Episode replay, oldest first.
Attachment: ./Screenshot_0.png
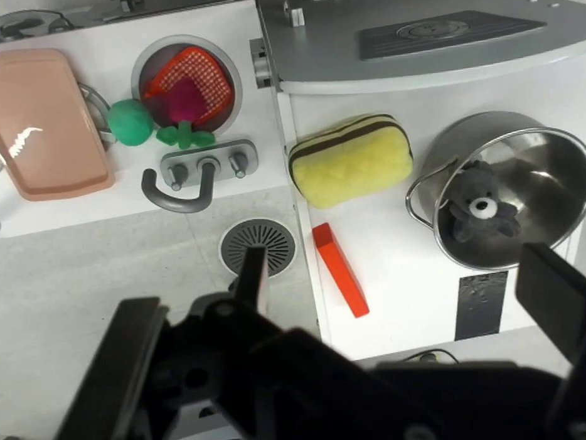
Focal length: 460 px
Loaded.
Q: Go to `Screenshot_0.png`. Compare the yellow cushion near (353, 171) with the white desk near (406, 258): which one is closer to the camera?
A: The nearer one is the yellow cushion.
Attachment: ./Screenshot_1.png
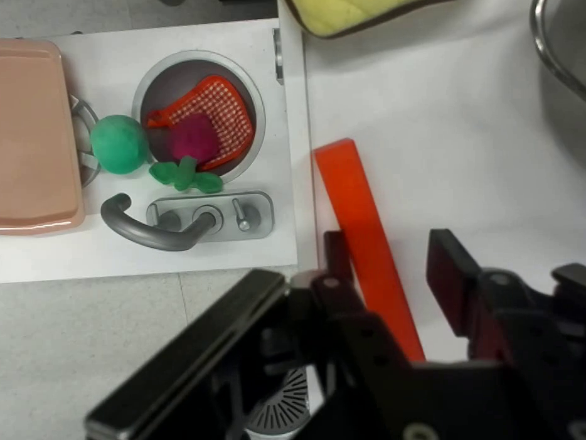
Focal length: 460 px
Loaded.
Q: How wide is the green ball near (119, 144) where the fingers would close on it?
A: That'd be about 60 millimetres.
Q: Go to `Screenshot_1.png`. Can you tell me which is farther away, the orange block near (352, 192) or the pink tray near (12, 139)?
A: Farther: the pink tray
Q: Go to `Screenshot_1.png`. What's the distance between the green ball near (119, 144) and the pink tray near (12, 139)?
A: About 139 millimetres, straight-line.
